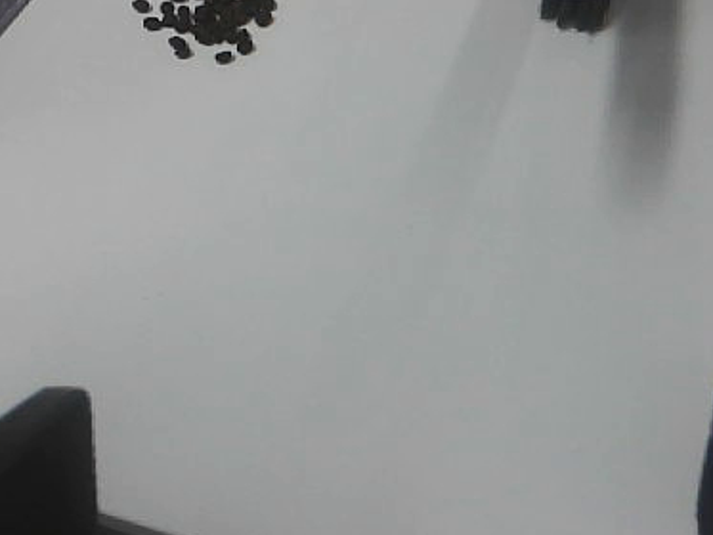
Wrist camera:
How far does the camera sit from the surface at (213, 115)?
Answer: 47.8 cm or so.
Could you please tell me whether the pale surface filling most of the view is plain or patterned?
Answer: The pale surface looks plain and smooth, with no obvious pattern and only some soft shadows across it.
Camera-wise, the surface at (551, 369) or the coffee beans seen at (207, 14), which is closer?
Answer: The surface at (551, 369) is in front.
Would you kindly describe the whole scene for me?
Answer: A mostly empty, pale grey-white surface fills the view, with a pile of small dark bean-like pieces near the top left. A dark object is partly visible at the top right, with soft shadows nearby. Black parts, probably the gripper's, show at the lower left and right edges.
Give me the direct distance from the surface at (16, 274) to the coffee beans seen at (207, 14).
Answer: Close to 18.1 cm.
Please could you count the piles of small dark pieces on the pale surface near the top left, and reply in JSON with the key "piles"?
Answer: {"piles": 1}
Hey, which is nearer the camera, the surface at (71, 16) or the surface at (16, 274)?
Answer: It's the surface at (16, 274).
